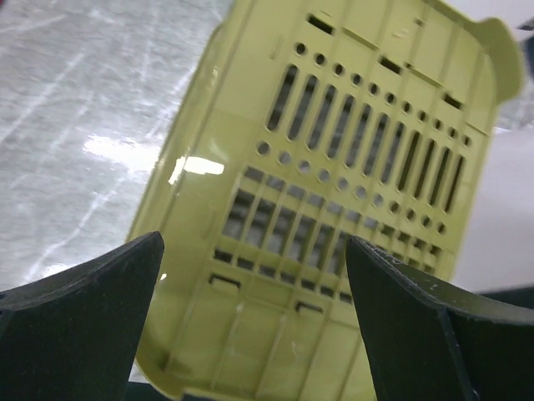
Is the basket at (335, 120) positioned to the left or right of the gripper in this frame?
right
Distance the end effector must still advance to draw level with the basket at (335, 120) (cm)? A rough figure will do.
~12 cm
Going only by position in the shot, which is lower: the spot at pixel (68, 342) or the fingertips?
the spot at pixel (68, 342)
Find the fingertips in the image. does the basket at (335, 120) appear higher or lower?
higher
